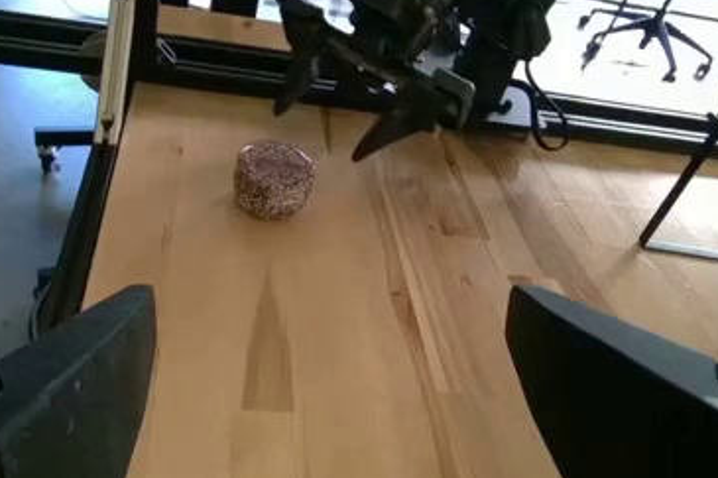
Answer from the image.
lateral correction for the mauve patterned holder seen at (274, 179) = Left
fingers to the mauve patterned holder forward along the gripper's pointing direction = 0.363 metres
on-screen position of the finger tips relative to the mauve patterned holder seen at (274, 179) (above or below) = Below
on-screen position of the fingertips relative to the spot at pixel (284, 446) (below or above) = Above
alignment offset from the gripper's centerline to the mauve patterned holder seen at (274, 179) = Left: 0.018 metres, down: 0.101 metres
